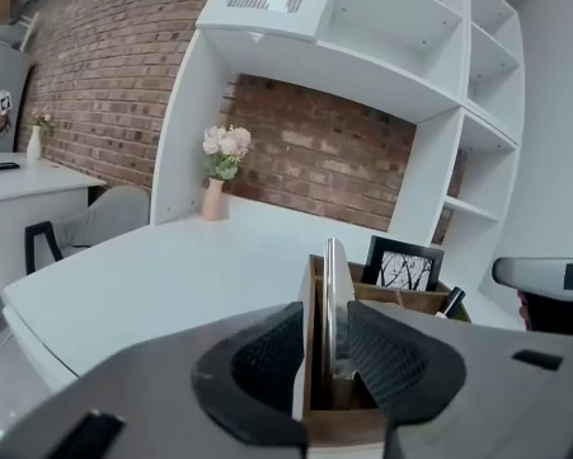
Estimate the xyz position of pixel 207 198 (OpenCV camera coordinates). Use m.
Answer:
(-0.246, -0.091, 0.586)

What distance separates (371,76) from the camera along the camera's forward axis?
364mm

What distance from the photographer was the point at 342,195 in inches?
27.49

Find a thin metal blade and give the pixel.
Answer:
[329,307]

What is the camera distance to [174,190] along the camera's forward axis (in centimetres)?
51.0

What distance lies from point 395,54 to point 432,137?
38.1cm

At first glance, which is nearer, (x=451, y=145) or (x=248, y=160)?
(x=451, y=145)

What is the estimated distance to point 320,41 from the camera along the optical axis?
1.005 feet

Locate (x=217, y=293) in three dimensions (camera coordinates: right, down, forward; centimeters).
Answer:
(-11.4, 10.4, 31.1)

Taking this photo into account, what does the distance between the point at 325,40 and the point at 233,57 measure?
334mm

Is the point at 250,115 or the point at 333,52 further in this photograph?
the point at 250,115

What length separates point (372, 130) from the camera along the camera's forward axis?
0.616 meters

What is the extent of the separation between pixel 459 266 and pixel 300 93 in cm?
87.0

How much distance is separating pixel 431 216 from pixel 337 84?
474 millimetres

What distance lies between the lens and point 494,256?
391 mm

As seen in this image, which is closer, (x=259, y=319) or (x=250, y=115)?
(x=259, y=319)

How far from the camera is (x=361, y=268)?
22.9 centimetres

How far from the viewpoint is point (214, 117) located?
1.874ft
